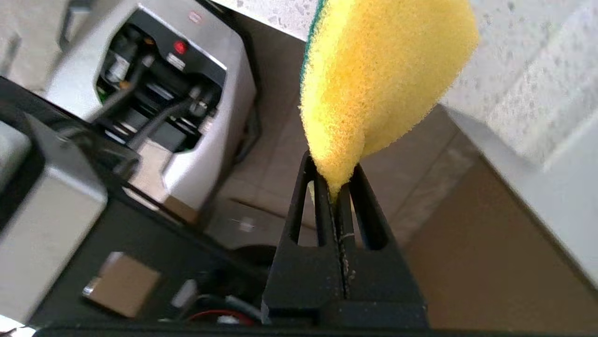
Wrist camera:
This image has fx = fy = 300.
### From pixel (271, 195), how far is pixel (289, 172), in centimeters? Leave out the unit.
11.7

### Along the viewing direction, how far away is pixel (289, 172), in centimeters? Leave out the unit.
110.2

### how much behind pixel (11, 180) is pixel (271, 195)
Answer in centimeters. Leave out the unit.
88.5

